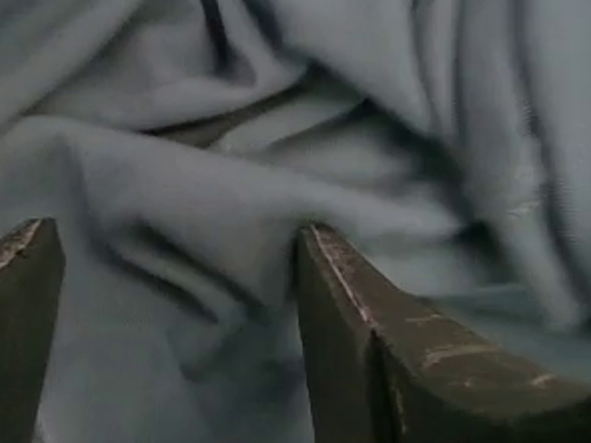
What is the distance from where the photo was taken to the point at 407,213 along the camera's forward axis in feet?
0.47

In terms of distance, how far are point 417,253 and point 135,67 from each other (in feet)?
0.21

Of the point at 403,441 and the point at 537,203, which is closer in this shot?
the point at 403,441

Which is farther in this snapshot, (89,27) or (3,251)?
(89,27)

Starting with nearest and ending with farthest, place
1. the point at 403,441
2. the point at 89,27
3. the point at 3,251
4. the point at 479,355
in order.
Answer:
1. the point at 403,441
2. the point at 479,355
3. the point at 3,251
4. the point at 89,27

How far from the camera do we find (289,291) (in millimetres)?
153

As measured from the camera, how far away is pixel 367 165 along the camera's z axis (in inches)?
5.90

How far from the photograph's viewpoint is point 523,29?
0.14m

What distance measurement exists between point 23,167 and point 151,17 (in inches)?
1.52

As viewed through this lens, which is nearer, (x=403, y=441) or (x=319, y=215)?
(x=403, y=441)

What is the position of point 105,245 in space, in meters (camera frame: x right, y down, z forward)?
(-0.036, 0.005, 0.148)

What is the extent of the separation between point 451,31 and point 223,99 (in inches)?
1.68

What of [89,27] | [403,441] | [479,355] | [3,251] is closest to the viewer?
[403,441]

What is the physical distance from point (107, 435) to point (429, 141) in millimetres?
82

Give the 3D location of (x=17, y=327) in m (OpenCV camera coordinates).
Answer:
(-0.041, 0.016, 0.113)

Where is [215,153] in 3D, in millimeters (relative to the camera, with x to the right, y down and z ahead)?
(-15, -13, 145)

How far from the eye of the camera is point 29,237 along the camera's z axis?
0.13 m

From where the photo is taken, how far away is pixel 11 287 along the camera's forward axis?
10.9 centimetres

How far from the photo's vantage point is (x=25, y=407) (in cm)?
11.9

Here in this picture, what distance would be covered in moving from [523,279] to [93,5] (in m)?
0.09

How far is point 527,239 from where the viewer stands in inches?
5.51

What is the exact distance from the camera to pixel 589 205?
140mm
